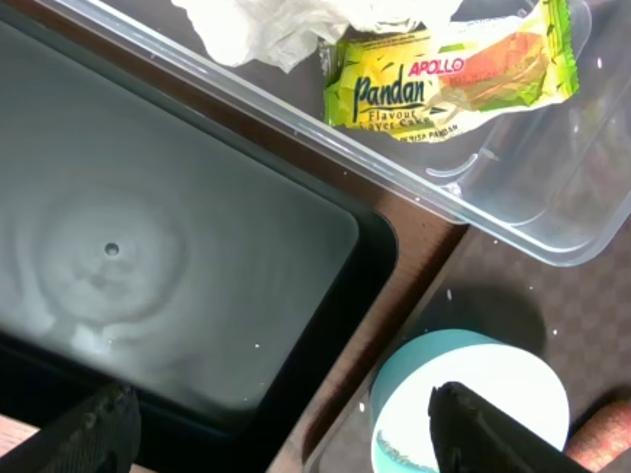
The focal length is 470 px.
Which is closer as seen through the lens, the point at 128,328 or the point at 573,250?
the point at 573,250

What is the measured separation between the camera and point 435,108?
25.7 centimetres

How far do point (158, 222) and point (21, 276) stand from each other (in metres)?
0.085

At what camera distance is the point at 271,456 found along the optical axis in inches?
10.72

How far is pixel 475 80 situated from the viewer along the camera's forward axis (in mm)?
256

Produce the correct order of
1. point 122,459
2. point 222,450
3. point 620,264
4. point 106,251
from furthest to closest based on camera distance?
point 620,264
point 222,450
point 106,251
point 122,459

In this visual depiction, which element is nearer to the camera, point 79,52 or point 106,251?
point 79,52

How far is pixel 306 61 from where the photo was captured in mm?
253

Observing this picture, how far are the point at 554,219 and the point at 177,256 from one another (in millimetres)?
193

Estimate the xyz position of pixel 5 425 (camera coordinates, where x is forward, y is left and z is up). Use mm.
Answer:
(277, 194, -118)

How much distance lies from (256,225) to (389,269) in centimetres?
8.0

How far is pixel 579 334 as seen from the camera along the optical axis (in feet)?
1.088

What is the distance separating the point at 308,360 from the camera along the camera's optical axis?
28.8cm

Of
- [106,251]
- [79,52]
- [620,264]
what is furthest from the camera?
[620,264]

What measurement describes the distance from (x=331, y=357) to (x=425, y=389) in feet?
0.248

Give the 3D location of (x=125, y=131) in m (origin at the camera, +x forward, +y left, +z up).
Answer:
(0.247, 0.103, 0.057)

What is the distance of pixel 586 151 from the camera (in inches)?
8.64

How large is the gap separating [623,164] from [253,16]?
17.7 centimetres

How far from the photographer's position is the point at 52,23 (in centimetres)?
22.2

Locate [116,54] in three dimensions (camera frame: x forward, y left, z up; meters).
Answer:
(0.233, 0.101, 0.093)

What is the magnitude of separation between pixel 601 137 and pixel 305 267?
16.1cm

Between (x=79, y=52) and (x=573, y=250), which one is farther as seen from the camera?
(x=79, y=52)

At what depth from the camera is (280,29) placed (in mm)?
222
